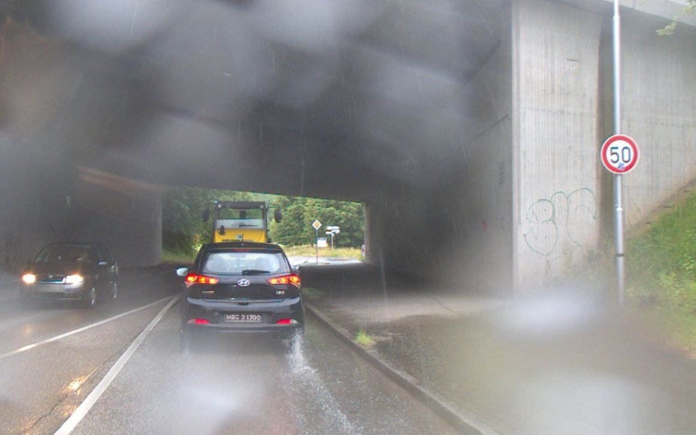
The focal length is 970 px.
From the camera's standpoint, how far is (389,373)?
11.0 meters

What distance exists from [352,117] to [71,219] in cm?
1186

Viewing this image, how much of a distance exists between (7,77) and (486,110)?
1647cm

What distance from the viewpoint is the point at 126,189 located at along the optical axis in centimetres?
5037

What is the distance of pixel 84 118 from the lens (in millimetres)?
40531

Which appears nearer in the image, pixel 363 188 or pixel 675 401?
pixel 675 401

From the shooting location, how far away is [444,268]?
32846 millimetres

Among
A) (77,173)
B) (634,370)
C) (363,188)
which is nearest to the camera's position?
(634,370)

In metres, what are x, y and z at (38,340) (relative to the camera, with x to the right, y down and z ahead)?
(-4.64, 1.77, 14.26)

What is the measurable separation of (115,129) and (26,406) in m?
35.8

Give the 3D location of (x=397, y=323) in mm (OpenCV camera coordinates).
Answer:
(818, 1666, 16098)

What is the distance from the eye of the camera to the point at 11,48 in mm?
27384

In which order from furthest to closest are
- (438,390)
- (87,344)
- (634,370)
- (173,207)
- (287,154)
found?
(173,207)
(287,154)
(87,344)
(634,370)
(438,390)

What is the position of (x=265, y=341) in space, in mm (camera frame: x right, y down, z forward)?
(-1063, 1528, 12478)

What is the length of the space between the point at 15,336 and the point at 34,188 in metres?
19.1

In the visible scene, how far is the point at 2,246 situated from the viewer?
2930 cm

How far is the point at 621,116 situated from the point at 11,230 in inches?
727

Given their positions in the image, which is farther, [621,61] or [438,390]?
[621,61]

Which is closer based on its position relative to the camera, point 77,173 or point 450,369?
point 450,369

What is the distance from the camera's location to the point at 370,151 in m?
49.5

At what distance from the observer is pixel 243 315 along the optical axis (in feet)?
41.3

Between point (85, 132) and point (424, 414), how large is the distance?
3489 cm

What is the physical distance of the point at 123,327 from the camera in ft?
54.0
